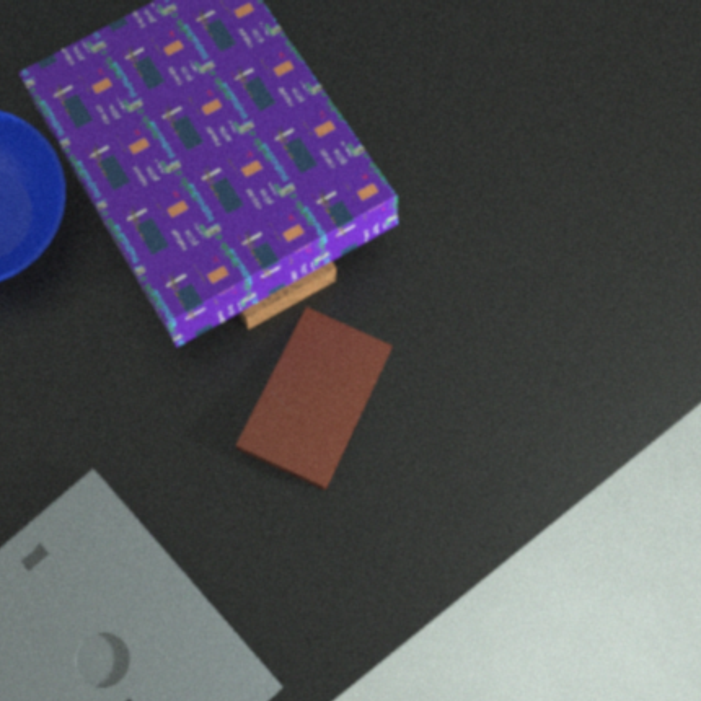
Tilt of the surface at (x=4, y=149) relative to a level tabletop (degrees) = 47
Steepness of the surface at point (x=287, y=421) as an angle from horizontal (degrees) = 9
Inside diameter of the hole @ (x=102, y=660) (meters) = 0.04
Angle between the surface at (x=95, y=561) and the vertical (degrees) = 90
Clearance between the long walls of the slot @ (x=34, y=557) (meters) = 0.01
